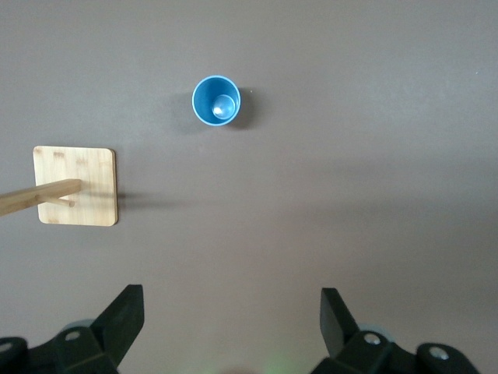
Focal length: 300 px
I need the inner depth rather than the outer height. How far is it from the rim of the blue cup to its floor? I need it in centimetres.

around 8.8 centimetres

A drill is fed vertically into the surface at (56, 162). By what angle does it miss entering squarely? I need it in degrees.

around 0 deg

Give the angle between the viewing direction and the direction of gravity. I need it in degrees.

around 9 deg

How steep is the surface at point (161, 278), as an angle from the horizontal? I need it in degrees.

around 0 deg

